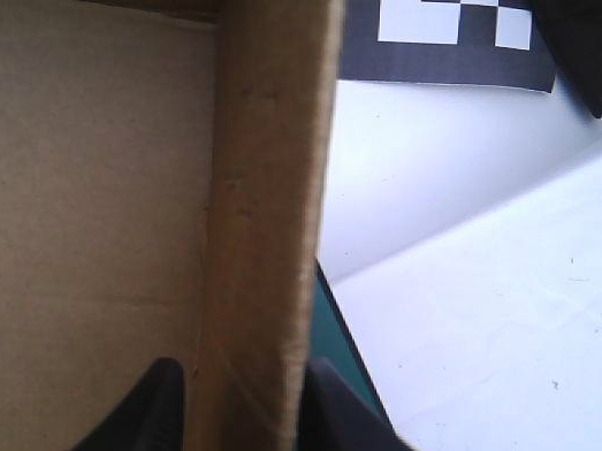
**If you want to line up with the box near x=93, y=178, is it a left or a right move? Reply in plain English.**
Relative to the gripper, the box is on the left.

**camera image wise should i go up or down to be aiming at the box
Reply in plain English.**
Pointing the TCP at the box means moving it in the image up.

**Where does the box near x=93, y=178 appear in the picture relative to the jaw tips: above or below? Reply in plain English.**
In the picture, the box near x=93, y=178 is above the jaw tips.

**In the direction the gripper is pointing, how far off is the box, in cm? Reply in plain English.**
The approach-axis offset between the TCP and the box is 6.1 centimeters.

